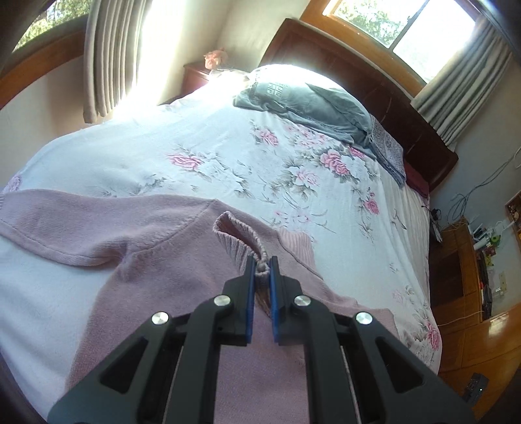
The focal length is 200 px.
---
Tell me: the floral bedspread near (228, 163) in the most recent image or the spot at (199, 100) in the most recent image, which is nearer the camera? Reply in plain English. Of the two, the floral bedspread near (228, 163) in the most recent image and the spot at (199, 100) in the most recent image, the one nearest the camera is the floral bedspread near (228, 163) in the most recent image.
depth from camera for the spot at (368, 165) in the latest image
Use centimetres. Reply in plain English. The spot at (368, 165) in the latest image is at a depth of 89.4 centimeters.
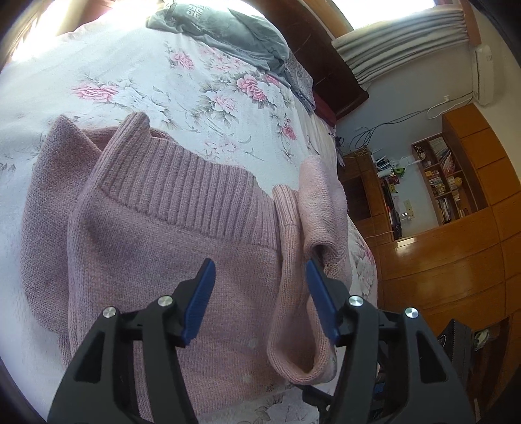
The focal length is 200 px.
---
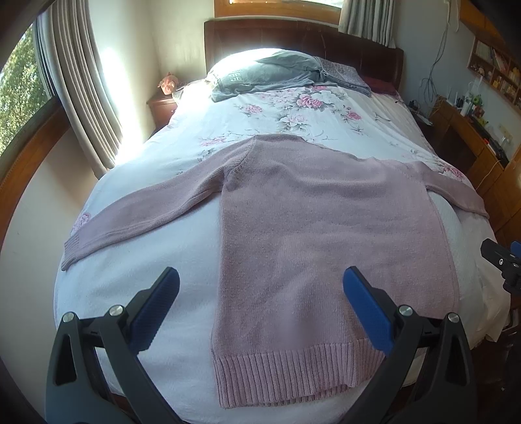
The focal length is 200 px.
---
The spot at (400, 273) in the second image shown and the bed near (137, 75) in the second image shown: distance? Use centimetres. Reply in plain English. The actual distance between the spot at (400, 273) in the second image shown and the bed near (137, 75) in the second image shown is close to 223.5 centimeters.
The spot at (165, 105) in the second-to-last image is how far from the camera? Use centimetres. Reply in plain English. The distance from the camera to the spot at (165, 105) in the second-to-last image is 35.9 centimeters.
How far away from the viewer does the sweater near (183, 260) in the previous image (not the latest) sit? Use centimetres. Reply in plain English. The image puts the sweater near (183, 260) in the previous image (not the latest) at a depth of 15.0 centimeters.
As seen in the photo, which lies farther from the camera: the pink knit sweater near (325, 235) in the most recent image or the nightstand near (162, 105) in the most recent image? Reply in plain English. Looking at the pink knit sweater near (325, 235) in the most recent image and the nightstand near (162, 105) in the most recent image, the one further back is the nightstand.
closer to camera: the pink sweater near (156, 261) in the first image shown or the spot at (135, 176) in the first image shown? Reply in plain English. Weighing the pink sweater near (156, 261) in the first image shown against the spot at (135, 176) in the first image shown for camera distance, the nearer is the pink sweater near (156, 261) in the first image shown.
